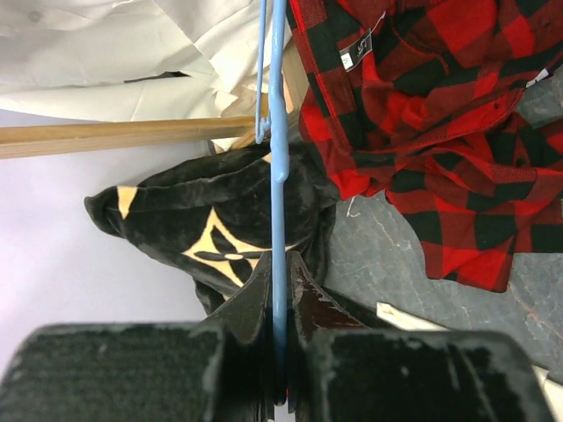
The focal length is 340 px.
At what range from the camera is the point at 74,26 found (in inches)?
15.23

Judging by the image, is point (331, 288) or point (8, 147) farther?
point (331, 288)

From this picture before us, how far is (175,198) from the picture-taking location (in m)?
0.531

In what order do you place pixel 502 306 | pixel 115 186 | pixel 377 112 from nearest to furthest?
1. pixel 377 112
2. pixel 502 306
3. pixel 115 186

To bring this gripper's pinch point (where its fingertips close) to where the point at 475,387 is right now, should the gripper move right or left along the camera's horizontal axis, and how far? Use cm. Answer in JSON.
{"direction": "right", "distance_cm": 1.9}

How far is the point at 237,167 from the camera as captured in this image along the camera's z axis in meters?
0.483

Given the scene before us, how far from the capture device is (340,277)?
1.736ft

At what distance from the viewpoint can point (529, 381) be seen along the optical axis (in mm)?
31

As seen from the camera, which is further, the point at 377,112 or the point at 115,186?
the point at 115,186

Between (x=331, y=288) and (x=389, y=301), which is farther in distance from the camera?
(x=331, y=288)

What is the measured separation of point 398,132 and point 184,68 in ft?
1.376

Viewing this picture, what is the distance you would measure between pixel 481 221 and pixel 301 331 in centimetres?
31.4

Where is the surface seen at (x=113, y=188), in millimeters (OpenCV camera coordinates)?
(-305, -38, 598)

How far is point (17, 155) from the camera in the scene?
354 millimetres

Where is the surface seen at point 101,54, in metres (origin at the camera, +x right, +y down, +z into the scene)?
(-0.245, -0.206, 0.448)

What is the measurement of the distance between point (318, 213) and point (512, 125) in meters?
0.257

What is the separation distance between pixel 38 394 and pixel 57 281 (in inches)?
27.35

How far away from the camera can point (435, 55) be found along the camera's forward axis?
0.256 meters

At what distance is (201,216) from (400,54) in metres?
0.337

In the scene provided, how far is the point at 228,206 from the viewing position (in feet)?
1.524

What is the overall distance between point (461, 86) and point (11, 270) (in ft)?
2.260

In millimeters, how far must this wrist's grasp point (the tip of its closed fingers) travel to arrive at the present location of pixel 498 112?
152

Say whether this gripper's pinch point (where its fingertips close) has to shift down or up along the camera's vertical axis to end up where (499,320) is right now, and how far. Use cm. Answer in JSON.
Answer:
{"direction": "down", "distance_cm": 9.6}

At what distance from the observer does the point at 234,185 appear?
0.455 meters

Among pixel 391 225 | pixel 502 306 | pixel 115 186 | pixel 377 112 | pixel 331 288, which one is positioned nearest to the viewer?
pixel 377 112

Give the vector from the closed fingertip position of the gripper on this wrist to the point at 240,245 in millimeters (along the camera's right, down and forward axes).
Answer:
(-61, 29, 320)

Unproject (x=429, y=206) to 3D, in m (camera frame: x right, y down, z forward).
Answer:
(0.152, -0.005, 0.363)
